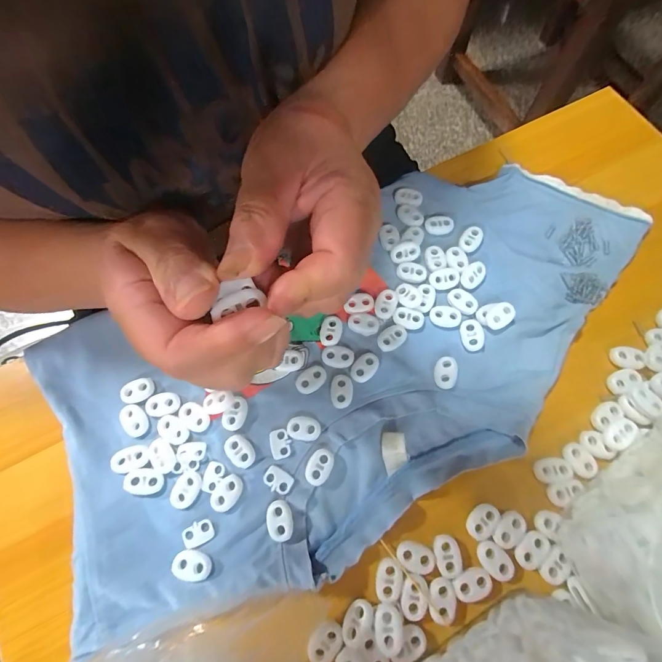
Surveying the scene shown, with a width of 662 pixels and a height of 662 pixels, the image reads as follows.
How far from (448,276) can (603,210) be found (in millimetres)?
138

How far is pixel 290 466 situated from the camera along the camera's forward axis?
0.229 metres

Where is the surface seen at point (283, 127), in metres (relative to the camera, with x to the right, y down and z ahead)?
(-0.021, -0.089, 0.156)

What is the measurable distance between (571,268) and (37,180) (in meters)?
0.337

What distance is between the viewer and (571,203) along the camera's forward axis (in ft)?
0.935

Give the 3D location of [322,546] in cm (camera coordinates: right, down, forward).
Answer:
(-0.5, 13.0, 21.7)

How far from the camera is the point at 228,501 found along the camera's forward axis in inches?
8.68

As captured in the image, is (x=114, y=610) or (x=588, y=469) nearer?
(x=114, y=610)

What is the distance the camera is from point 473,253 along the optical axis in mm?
277

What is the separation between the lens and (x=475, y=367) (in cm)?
24.7

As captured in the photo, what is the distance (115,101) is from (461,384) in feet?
0.826

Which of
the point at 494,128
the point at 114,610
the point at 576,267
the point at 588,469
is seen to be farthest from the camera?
the point at 494,128

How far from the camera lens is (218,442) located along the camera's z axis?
0.236 metres

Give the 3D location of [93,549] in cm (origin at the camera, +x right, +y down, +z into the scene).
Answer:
(-13.6, 12.5, 20.4)

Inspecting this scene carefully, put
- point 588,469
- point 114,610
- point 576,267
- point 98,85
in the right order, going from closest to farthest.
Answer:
point 98,85, point 114,610, point 588,469, point 576,267

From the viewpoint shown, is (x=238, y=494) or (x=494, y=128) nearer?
(x=238, y=494)

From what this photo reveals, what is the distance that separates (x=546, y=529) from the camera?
0.212 m

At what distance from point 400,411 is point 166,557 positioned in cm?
16.7

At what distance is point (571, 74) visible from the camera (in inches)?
32.55

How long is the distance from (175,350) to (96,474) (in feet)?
0.516

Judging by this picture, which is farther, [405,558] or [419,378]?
[419,378]

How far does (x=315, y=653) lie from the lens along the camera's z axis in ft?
0.650

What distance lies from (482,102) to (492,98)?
2.8 centimetres
